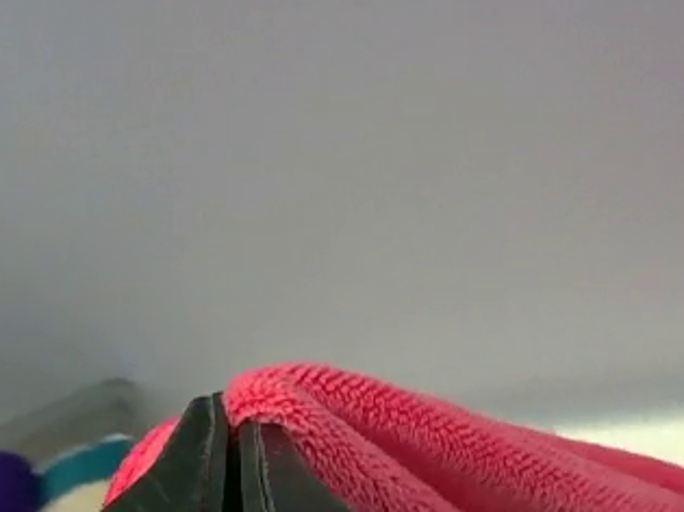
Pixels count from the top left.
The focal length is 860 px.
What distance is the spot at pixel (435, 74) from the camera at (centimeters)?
From where the picture was taken, the spot at pixel (435, 74) is about 44.9 centimeters away.
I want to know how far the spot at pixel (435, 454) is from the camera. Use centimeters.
Measured from the camera, the spot at pixel (435, 454) is 14.0 centimeters away.
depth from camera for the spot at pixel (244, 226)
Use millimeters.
The camera is separated from the spot at pixel (244, 226) by 544 millimeters.
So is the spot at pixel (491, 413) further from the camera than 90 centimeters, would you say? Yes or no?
no
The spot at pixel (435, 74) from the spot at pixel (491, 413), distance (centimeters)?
The spot at pixel (491, 413) lies at a distance from the spot at pixel (435, 74) of about 29.2 centimeters.
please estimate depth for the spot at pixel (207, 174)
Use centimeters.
In camera coordinates, the spot at pixel (207, 174) has a depth of 51.8 centimeters.
